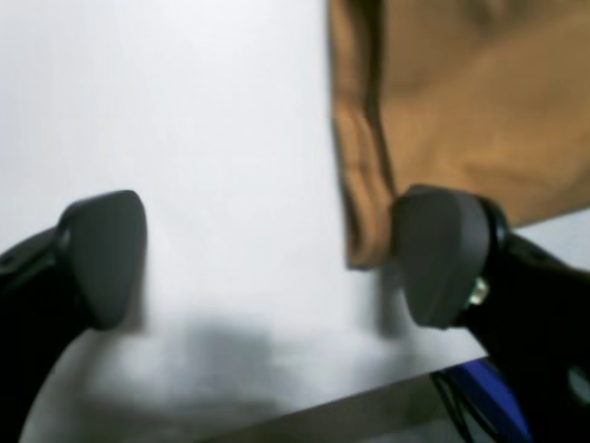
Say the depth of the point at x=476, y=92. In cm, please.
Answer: That's 12.9 cm.
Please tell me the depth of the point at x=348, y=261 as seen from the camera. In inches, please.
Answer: Roughly 5.7 in.
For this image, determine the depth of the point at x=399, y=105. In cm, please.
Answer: Looks like 12.4 cm.
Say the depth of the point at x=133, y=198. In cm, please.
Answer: Approximately 11.3 cm.
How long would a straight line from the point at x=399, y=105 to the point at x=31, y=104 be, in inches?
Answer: Roughly 5.0 in in a straight line.
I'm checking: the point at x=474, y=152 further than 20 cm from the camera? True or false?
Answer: false
